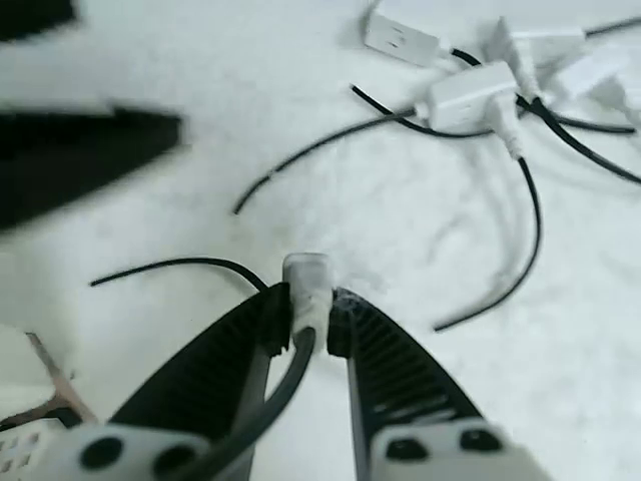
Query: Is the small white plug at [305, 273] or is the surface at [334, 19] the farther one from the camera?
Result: surface at [334, 19]
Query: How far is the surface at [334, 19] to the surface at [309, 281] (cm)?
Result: 26
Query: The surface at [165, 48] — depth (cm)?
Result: 32
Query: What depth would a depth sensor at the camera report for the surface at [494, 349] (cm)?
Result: 24
